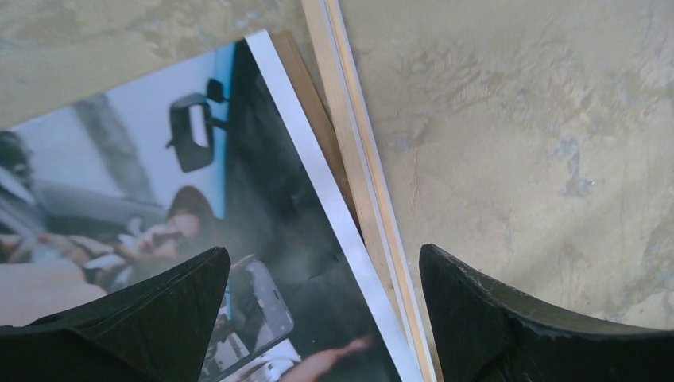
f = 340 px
Query: Could you estimate how far point <99, 142> is from the camera?
A: 24.0 centimeters
B: 14.1 centimeters
C: 41.0 centimeters
Result: A
Query: What distance is point <144, 90> from the camera at?
A: 5.6 centimeters
B: 11.7 centimeters
C: 24.4 centimeters
Result: C
Query: How far off is point <498, 156> from whoever took this picture?
A: 57.1 centimeters
B: 29.5 centimeters
Result: B
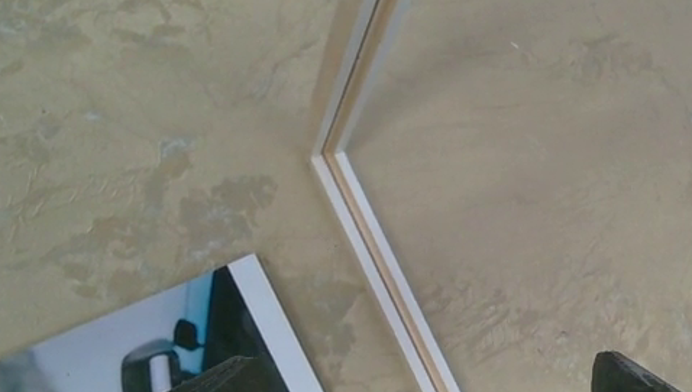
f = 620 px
Query: Could you estimate how far point <158, 84> is from the camera?
A: 41.7 centimeters
B: 21.5 centimeters
Result: A
Query: What distance is point <142, 80> from the camera at?
A: 23.5 centimeters
B: 41.6 centimeters
C: 73.7 centimeters
Result: B
Query: How far off is point <199, 239> from whoever took this picture?
A: 38.9 centimeters
B: 26.7 centimeters
C: 56.6 centimeters
Result: A
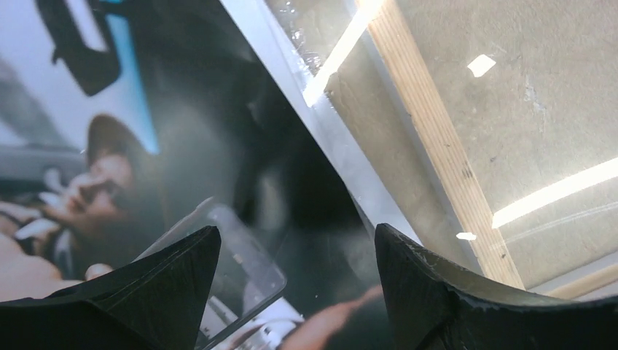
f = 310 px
Query: Could you estimate how far point <135, 16> is from the camera?
A: 14.6 centimeters
B: 31.0 centimeters
Result: A
Query: What distance is point <297, 26> from the camera at?
A: 14.9 centimeters
B: 5.9 centimeters
C: 9.4 centimeters
D: 23.8 centimeters
Result: A
Query: How far off is point <515, 294> from whoever took this picture?
A: 3.5 centimeters
B: 4.9 centimeters
C: 2.4 centimeters
D: 6.9 centimeters
Result: D
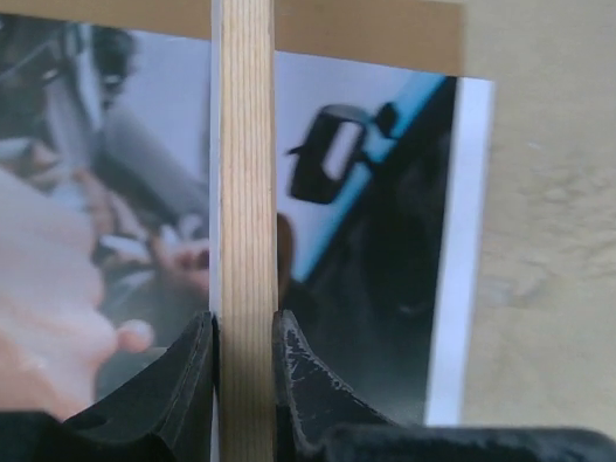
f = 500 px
Query: Could you estimate how far point <230, 412> is from the camera?
A: 12.3 centimeters
B: 19.4 centimeters
C: 7.8 centimeters
Result: A
Query: What distance is point <542, 184> from the camera at?
A: 59.3 centimeters
B: 27.7 centimeters
Result: B
Query: How far off is point <91, 27> from whoever took this picture?
A: 11.6 centimeters
B: 2.6 centimeters
C: 24.5 centimeters
D: 5.5 centimeters
Result: C
